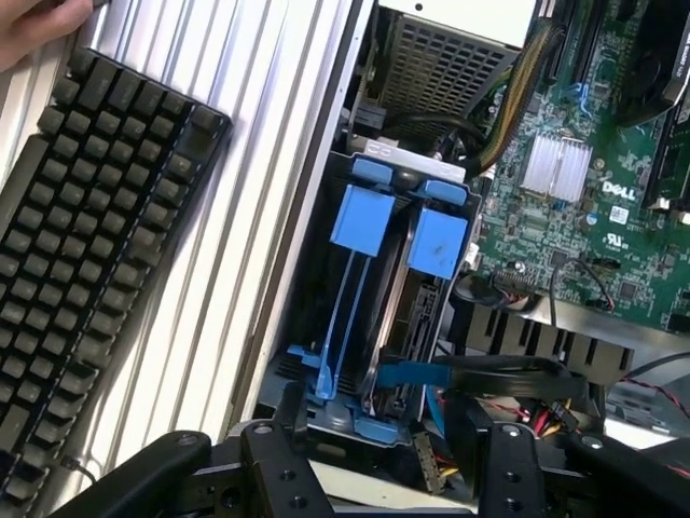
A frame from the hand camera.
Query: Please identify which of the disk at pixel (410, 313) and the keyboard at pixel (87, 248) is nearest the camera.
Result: disk
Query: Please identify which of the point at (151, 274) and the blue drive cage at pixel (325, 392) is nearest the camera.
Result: blue drive cage at pixel (325, 392)
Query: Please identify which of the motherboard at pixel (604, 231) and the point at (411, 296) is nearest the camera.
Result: point at (411, 296)
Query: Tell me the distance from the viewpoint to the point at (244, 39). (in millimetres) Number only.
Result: 343
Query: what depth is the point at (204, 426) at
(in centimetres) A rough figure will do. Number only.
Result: 34
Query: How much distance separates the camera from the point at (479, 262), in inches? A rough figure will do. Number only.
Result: 13
